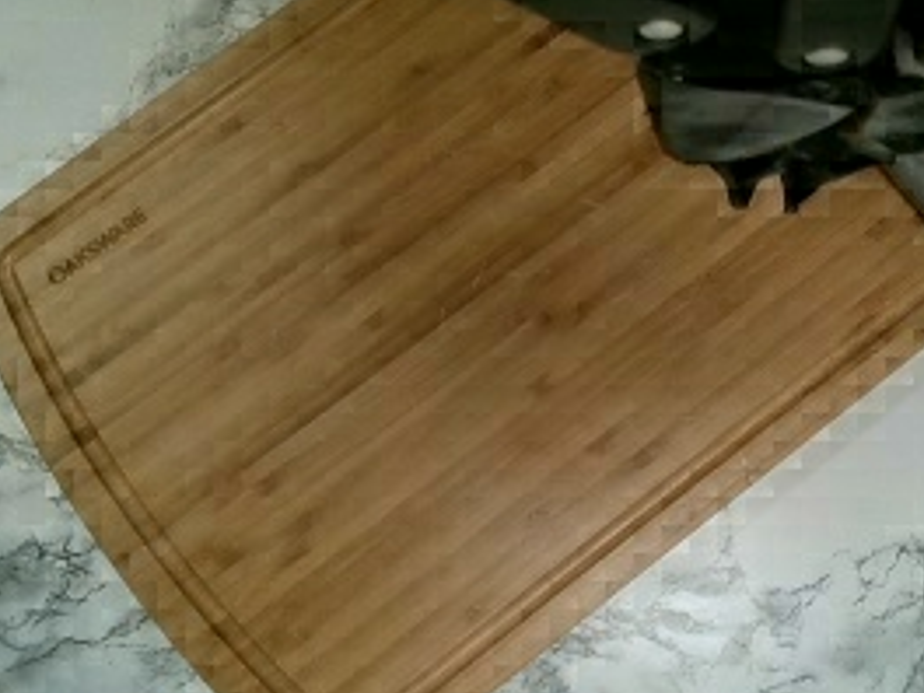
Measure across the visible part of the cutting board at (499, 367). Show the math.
Actual size: about 29.7 cm
Opposite edges: (240, 43), (650, 557)
Apparent size = sqrt((650 - 240)^2 + (557 - 43)^2) = 657 px
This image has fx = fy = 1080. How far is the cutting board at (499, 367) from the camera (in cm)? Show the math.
Depth = focal length * actual size / apparent size = 1080 * 29.7 / 657 = 48.8 cm
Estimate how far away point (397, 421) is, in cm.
45.9
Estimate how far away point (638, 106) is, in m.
0.480
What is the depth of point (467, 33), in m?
0.490
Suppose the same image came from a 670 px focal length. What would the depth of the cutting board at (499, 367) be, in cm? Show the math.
Depth = focal length * actual size / apparent size = 670 * 29.7 / 657 = 30.3 cm
